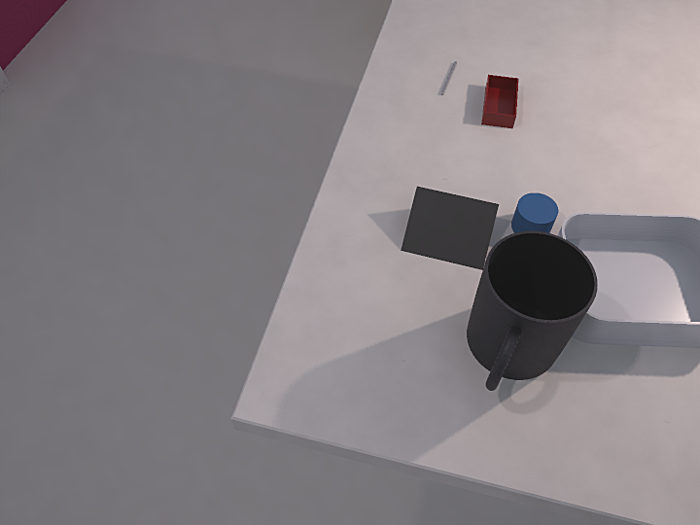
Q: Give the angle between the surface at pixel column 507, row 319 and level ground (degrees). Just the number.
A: 90
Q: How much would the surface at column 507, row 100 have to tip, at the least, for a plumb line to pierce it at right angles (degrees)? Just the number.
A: 0
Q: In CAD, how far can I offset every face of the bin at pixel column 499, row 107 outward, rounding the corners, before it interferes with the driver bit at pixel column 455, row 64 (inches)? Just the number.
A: 2
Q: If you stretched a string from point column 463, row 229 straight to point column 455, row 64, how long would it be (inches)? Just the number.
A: 12
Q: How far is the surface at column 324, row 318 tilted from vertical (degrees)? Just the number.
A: 90
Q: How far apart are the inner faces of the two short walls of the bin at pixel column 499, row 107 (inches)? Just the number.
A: 3
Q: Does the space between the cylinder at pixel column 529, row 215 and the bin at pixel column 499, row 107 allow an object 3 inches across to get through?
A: Yes.
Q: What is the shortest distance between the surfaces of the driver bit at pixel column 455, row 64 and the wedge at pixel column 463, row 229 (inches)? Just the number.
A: 8
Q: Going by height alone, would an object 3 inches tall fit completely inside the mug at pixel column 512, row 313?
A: Yes.
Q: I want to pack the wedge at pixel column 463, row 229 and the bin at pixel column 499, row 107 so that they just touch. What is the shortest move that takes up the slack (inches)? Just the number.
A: 6
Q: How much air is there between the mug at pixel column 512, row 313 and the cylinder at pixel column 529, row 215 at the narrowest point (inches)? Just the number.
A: 3
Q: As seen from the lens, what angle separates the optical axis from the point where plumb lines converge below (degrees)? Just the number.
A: 35
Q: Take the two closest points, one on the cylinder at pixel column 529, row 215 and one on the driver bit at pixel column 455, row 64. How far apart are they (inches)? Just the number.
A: 8
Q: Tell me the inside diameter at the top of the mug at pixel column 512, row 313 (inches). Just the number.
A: 3
